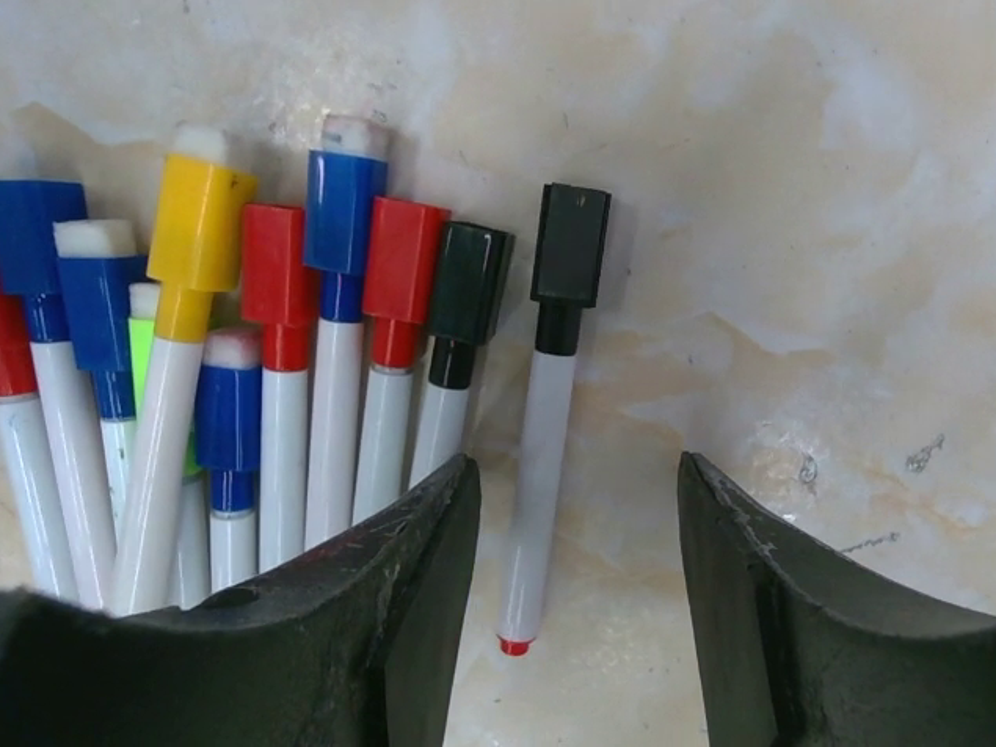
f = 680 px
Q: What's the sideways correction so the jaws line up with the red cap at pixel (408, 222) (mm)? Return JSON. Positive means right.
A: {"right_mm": -32}
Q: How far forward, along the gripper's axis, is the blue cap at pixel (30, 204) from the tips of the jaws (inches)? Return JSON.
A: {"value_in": 1.2}
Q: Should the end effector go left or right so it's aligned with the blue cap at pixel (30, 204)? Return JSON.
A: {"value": "left"}
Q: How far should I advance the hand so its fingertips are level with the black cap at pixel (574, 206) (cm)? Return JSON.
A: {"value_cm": 2.7}
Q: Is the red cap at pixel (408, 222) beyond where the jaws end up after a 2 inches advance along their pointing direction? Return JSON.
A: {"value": false}
